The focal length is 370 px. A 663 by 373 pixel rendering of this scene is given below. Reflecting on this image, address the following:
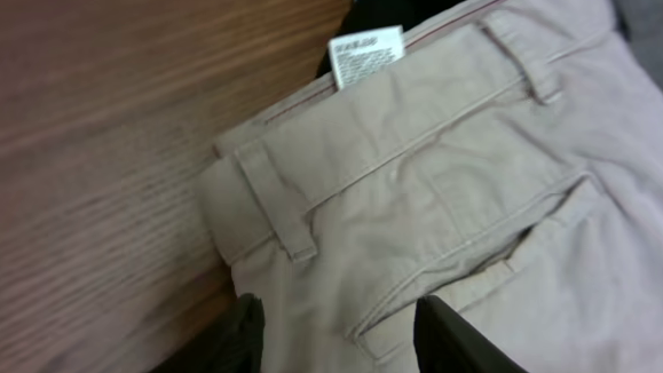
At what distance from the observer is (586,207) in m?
0.193

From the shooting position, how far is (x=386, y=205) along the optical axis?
0.171m

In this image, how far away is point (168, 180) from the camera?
188 mm

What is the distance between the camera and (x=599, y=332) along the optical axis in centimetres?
19.1

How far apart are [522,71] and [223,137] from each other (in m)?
0.156

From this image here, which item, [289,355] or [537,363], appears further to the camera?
[537,363]

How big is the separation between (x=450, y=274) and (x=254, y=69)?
0.151 metres

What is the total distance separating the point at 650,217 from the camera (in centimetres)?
19.8

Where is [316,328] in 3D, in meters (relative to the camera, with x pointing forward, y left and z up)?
(0.165, 0.006, -0.063)

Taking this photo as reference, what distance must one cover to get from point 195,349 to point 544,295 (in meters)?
0.184

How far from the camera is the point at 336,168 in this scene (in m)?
0.168

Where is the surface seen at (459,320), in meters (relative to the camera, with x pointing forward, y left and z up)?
(0.077, -0.027, -0.028)

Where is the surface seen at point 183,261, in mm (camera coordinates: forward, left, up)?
(184, 72, -37)

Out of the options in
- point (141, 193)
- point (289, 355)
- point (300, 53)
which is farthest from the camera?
point (300, 53)

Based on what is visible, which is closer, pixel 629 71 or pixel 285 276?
pixel 285 276

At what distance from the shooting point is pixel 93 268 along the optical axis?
0.173 metres

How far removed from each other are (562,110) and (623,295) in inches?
4.10

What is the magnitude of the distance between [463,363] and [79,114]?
197mm

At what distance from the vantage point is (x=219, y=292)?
0.187 metres

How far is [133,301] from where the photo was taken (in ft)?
0.575

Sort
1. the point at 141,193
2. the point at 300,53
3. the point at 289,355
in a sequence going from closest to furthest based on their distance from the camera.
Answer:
the point at 289,355
the point at 141,193
the point at 300,53

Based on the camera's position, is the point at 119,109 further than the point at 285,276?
Yes

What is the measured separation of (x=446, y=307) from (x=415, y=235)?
0.302ft
